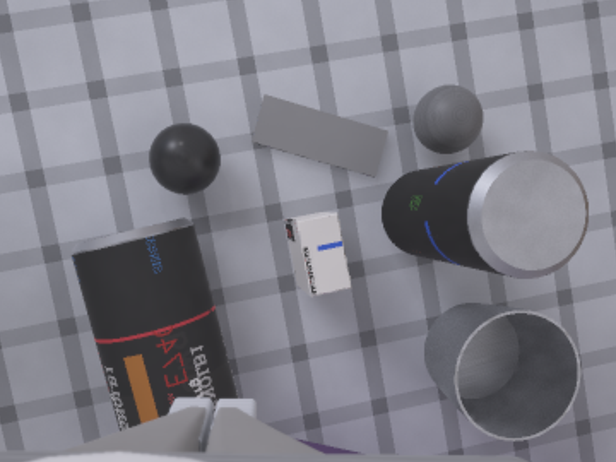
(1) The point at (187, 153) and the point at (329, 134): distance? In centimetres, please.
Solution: 9.2
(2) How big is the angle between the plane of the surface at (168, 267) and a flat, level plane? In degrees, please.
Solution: 30
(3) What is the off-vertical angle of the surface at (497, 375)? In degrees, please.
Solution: 89
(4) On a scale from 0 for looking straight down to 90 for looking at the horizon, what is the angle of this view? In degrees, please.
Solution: 10
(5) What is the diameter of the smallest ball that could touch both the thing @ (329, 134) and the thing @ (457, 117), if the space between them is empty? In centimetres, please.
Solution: 1.5
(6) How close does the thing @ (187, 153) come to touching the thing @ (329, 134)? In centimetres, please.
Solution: 2.4
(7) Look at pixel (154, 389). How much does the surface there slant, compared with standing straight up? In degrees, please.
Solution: 81
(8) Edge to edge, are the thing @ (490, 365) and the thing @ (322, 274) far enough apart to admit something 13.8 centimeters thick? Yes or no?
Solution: no
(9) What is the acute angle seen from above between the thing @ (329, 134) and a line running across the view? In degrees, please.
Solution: 15
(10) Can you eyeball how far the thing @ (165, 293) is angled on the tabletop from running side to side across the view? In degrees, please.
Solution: 76
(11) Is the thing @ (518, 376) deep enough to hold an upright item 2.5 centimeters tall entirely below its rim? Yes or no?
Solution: yes
